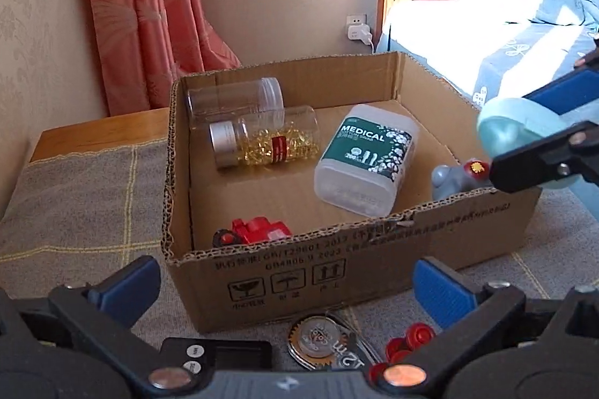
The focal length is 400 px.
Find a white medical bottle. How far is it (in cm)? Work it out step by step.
Position in the image: (367, 154)
Edge pixels: (327, 145), (405, 173)
Size in pixels = √((405 − 327)² + (173 − 145)²) = 83 px
Actual size ≈ 6.2 cm
Depth = focal length × actual size ÷ size in pixels = 400 × 6.2 ÷ 83 = 29.9 cm
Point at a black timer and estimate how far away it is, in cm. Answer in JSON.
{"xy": [217, 353], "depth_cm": 22.0}
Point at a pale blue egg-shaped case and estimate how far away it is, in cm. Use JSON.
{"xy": [515, 125], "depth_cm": 15.8}
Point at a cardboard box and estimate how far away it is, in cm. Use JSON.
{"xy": [362, 267], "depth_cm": 23.2}
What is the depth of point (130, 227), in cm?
31.6
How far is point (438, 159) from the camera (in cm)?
35.5
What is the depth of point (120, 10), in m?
0.753
